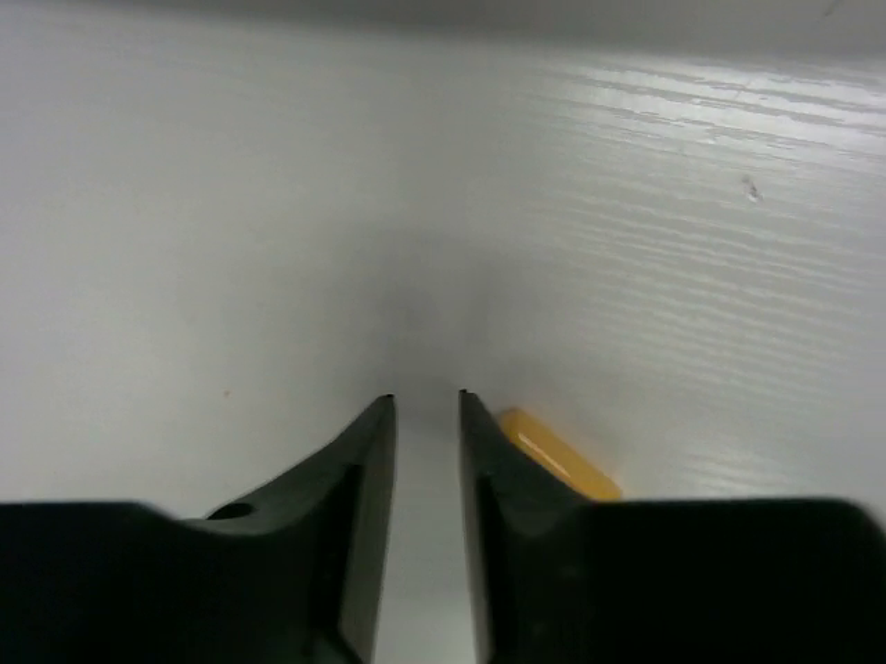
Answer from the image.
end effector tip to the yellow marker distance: 4 cm
